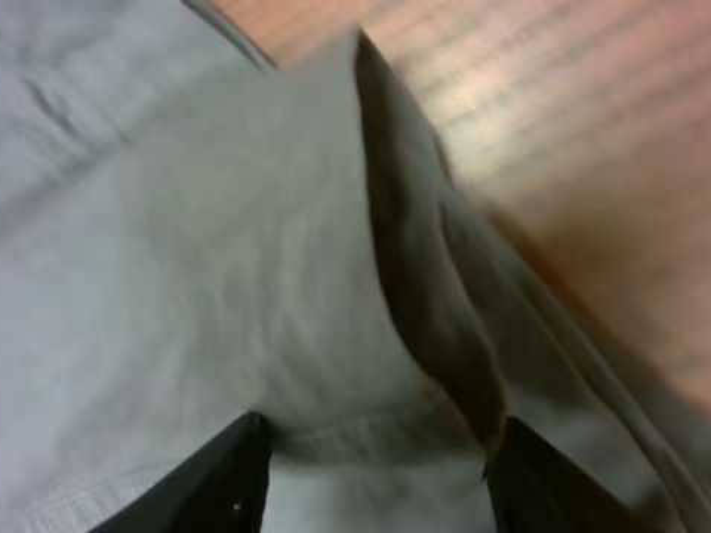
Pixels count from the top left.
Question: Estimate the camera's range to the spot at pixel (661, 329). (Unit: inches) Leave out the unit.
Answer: 4.9

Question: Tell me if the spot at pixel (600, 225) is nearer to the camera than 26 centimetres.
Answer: Yes.

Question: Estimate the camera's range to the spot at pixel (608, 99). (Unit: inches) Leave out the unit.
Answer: 4.7

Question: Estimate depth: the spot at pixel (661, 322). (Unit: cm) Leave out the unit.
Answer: 12.4

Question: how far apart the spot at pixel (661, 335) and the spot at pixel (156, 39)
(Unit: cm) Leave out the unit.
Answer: 18.0

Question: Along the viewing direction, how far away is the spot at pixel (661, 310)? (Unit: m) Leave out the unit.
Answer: 0.123

